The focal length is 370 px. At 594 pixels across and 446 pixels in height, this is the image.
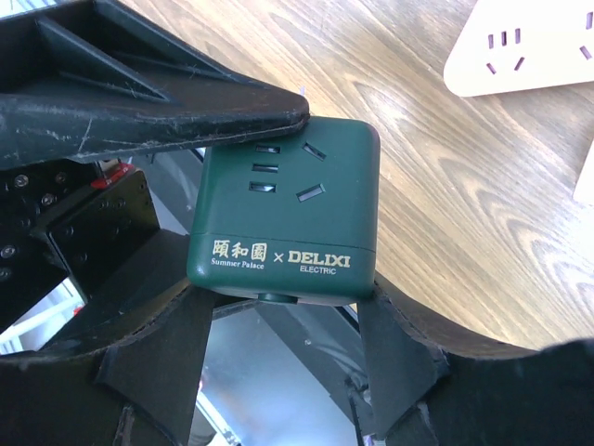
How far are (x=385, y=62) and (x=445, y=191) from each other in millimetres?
106

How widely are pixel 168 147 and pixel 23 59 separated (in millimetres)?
49

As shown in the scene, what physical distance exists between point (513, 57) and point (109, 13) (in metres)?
0.19

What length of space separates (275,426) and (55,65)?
0.65 meters

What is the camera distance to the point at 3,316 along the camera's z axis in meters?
0.14

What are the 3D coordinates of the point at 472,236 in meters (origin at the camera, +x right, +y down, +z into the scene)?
(0.134, 0.008, 0.281)

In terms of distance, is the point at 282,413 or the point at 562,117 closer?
the point at 562,117

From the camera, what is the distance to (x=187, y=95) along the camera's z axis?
0.347ft

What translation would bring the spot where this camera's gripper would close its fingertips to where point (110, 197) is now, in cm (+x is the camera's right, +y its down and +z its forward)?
(-7.5, -3.1, 0.6)

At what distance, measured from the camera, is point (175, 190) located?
50.7 centimetres

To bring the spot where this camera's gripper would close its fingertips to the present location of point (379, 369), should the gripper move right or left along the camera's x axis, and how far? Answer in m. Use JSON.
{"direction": "right", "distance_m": 0.027}

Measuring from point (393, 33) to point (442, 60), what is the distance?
40 mm

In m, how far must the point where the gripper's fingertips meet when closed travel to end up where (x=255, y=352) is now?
0.45

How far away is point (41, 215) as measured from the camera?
14.0 cm

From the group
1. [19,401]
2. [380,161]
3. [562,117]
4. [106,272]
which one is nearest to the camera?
[19,401]

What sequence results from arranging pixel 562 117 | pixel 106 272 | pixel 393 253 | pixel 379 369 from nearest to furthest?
1. pixel 379 369
2. pixel 106 272
3. pixel 562 117
4. pixel 393 253

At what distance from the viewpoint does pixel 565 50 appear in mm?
179

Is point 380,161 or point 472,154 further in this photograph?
point 380,161

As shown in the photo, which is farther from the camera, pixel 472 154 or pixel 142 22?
pixel 472 154

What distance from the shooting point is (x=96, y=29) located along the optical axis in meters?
0.12

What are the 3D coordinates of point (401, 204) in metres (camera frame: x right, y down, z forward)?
(0.086, -0.017, 0.308)

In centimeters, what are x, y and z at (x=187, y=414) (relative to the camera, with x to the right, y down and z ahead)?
(-3.2, 5.4, 10.5)

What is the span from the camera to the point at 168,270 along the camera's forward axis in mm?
174

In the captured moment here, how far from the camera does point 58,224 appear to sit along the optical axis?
0.14 metres

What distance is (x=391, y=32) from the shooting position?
0.840 ft

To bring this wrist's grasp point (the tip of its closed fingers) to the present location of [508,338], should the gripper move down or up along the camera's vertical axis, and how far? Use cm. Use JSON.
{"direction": "down", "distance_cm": 7.3}

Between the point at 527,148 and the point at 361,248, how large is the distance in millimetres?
188
